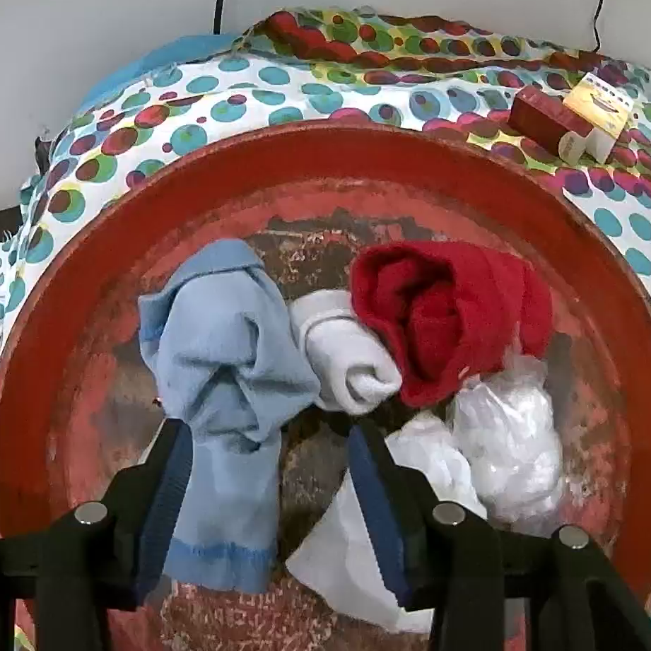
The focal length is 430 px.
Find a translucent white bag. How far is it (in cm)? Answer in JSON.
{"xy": [510, 448], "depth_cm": 13.8}
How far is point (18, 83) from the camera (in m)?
0.361
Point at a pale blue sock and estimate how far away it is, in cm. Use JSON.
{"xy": [227, 384], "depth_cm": 13.6}
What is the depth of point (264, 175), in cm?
24.9
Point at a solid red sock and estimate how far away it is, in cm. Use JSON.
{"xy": [447, 314], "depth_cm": 13.7}
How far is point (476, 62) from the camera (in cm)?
31.8
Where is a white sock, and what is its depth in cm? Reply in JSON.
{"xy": [348, 356], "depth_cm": 14.4}
